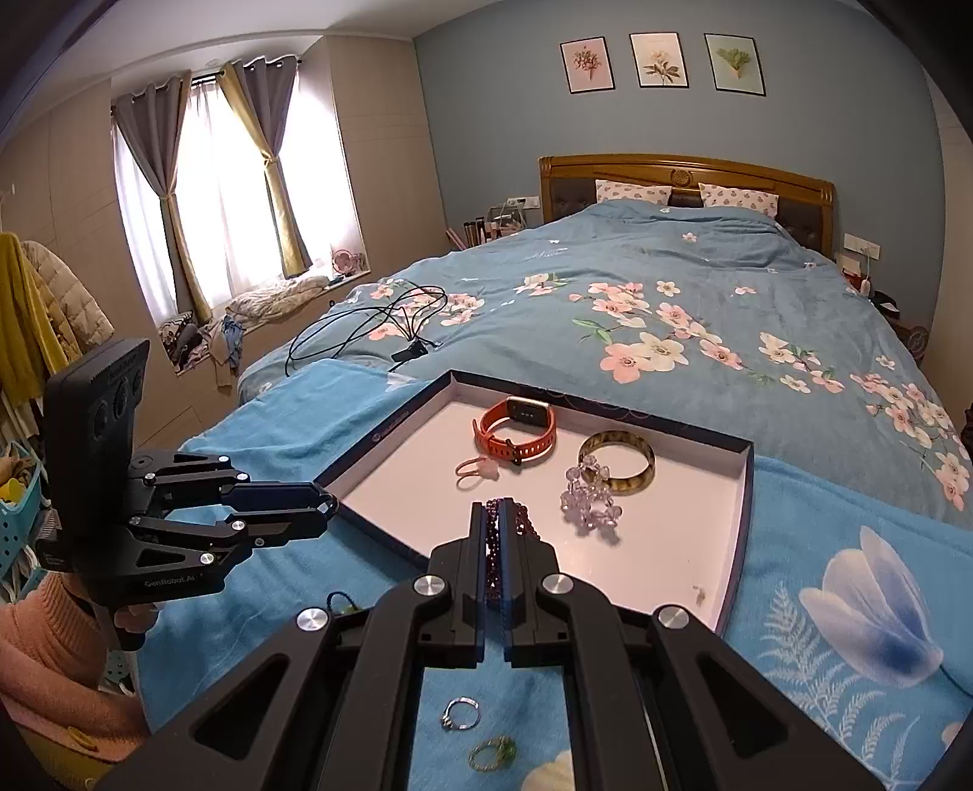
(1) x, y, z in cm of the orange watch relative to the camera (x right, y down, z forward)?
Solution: (3.0, -1.0, 33.3)
